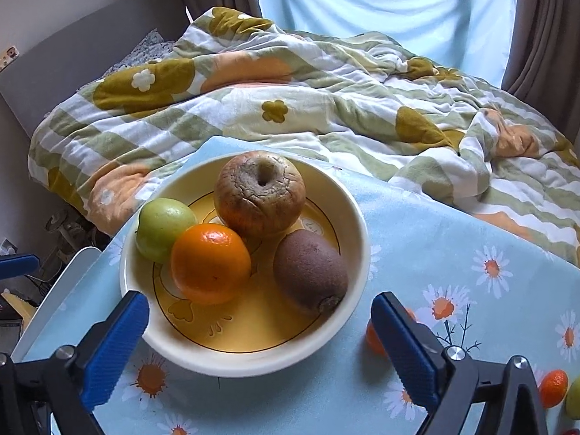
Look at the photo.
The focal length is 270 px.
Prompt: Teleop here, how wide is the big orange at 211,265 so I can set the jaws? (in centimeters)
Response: Approximately 5.5 cm.

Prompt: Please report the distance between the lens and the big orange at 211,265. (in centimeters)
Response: Approximately 17.3 cm.

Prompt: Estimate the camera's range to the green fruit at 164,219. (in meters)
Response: Approximately 0.203 m.

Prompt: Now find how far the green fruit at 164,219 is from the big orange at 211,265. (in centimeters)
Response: Approximately 6.0 cm.

